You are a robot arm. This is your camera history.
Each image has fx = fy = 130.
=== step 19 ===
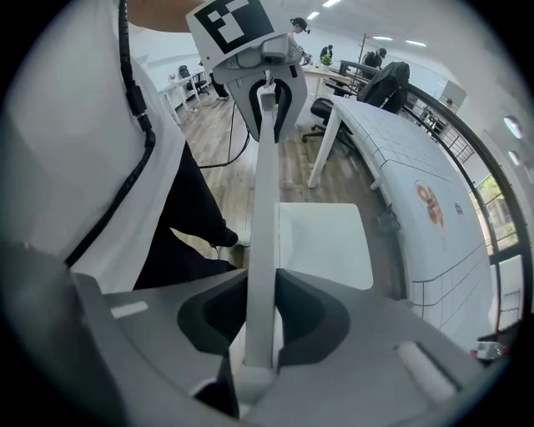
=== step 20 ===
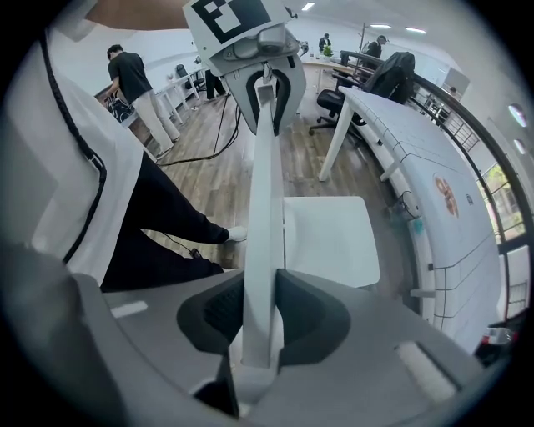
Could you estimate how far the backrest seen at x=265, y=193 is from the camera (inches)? 4.5 inches
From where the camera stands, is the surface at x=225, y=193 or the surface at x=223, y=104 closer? the surface at x=225, y=193
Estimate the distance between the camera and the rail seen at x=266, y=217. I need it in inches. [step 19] 4.0 inches
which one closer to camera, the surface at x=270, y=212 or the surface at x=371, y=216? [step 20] the surface at x=270, y=212
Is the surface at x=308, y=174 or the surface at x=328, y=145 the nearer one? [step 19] the surface at x=328, y=145
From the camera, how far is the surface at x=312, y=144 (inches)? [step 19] 56.0 inches
